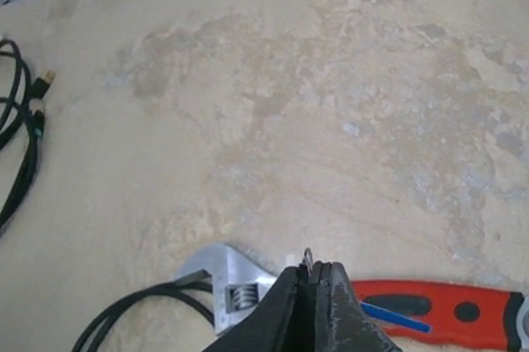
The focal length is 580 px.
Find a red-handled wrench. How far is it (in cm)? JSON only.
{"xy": [476, 316], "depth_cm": 31.6}
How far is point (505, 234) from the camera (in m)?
0.35
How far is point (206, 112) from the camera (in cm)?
47.9
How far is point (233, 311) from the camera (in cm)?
36.8
